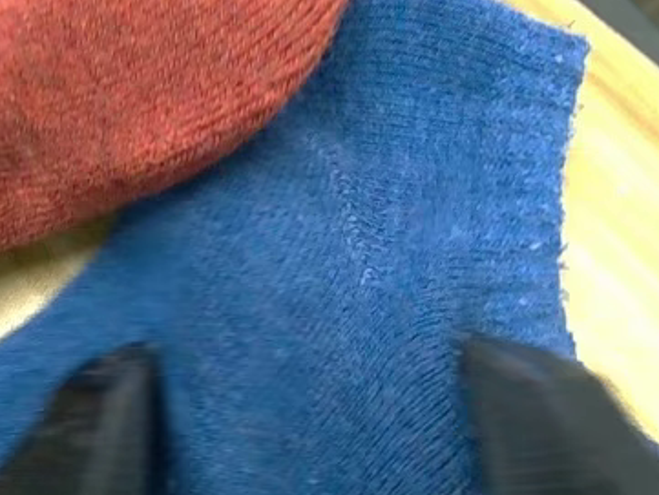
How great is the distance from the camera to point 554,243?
0.110 m

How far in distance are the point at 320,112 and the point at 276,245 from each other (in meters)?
0.025

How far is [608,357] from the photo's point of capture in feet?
0.419

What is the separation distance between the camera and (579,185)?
137 mm

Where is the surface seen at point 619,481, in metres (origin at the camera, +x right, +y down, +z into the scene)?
(0.027, 0.022, 0.070)

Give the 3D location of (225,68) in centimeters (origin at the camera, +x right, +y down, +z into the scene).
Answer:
(-1.5, -2.6, 10.6)

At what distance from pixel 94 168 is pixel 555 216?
0.068 metres

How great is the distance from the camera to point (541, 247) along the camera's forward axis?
10.9 centimetres

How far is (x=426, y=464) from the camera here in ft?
0.309

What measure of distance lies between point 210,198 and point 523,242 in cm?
4.7

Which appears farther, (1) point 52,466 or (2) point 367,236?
(2) point 367,236

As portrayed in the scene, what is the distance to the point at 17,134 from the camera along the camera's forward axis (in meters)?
0.093

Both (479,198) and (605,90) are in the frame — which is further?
(605,90)

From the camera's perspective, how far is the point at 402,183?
0.118 m

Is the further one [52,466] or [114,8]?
[114,8]

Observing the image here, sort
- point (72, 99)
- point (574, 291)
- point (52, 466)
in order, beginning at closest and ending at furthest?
1. point (52, 466)
2. point (72, 99)
3. point (574, 291)

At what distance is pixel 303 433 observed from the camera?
0.098 m

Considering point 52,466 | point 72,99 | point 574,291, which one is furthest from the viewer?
point 574,291

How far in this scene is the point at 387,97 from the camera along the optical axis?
0.401 feet

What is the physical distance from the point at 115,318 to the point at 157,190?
0.021m

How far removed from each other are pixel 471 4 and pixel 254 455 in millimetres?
82

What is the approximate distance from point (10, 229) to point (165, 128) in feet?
0.087

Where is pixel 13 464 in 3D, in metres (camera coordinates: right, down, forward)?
(-0.031, 0.022, 0.067)
